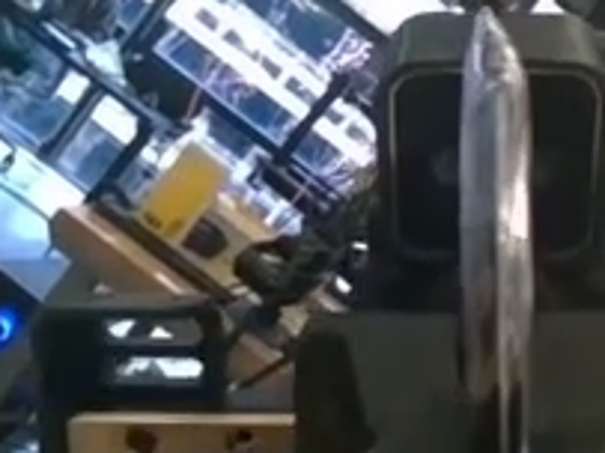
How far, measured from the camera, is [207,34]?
435.4cm

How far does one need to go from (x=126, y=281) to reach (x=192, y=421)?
165.9 cm

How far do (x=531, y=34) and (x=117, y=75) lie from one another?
4.26 meters

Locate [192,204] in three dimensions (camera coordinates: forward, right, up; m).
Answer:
(2.070, -0.215, 0.044)

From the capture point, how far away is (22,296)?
2445 millimetres

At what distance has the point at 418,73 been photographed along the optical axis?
0.649 ft

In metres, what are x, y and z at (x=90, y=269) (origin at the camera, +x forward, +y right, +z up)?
(1.858, -0.373, -0.081)

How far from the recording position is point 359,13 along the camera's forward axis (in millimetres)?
4323

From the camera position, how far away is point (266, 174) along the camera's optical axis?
13.711 feet

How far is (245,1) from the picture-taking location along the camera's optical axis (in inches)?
171.20

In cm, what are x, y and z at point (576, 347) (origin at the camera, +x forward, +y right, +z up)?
(17.3, 5.1, -2.2)

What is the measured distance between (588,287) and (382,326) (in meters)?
0.06

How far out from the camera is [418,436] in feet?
0.29

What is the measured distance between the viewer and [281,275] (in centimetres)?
182.0

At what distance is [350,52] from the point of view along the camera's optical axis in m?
4.31
